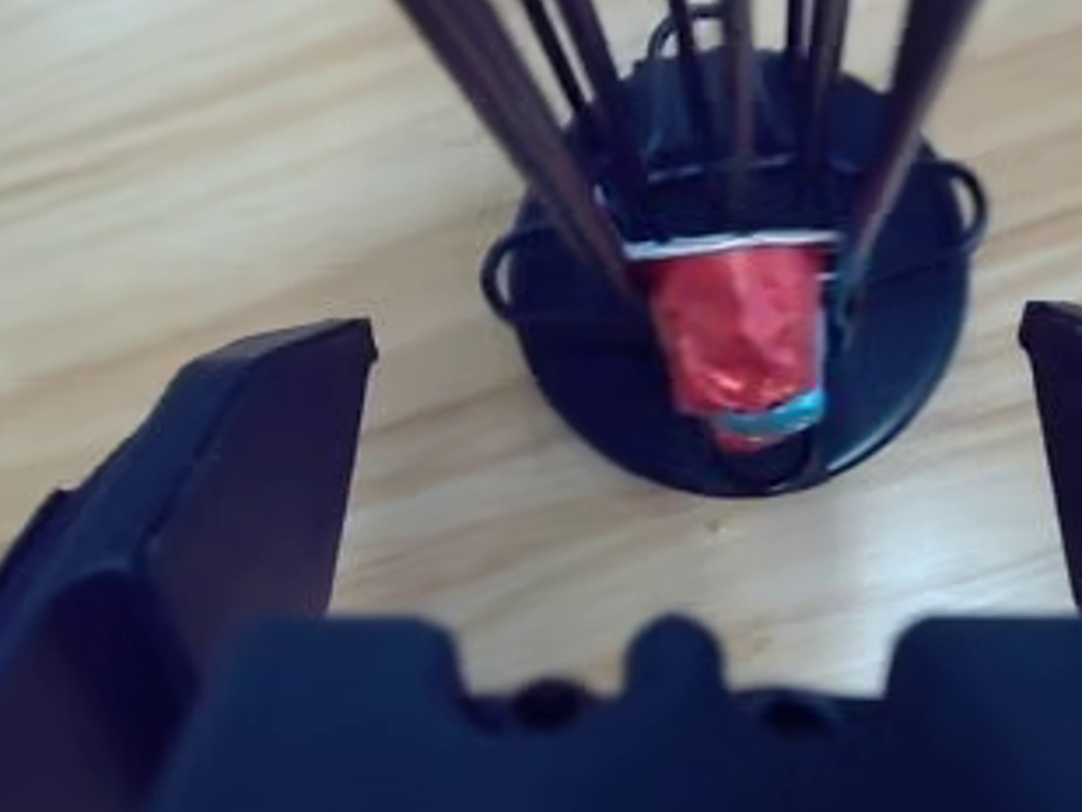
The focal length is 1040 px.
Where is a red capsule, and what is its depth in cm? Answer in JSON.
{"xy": [737, 337], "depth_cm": 15.4}
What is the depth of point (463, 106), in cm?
26.9
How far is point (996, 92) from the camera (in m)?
0.26
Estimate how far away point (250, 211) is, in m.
0.27
